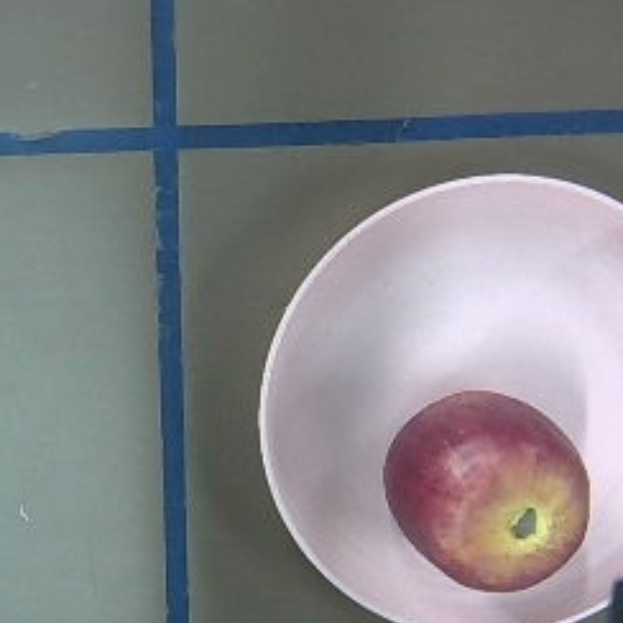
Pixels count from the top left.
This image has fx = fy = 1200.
Q1. How far apart are the apple near [486, 486] and the bowl near [527, 287] in real space, point to point? Answer in cm. Use a full sentence.
A1. distance from the apple near [486, 486] to the bowl near [527, 287] is roughly 10.1 centimeters

Q2. need width of the apple near [486, 486]
Answer in cm. Use a full sentence.
A2. In reality, the apple near [486, 486] is 7.9 centimeters wide.

Q3. What's the distance from my viewpoint to the bowl near [527, 287]? Answer in cm. Use a full sentence.
A3. The bowl near [527, 287] has a depth from the camera of 50.8 centimeters.

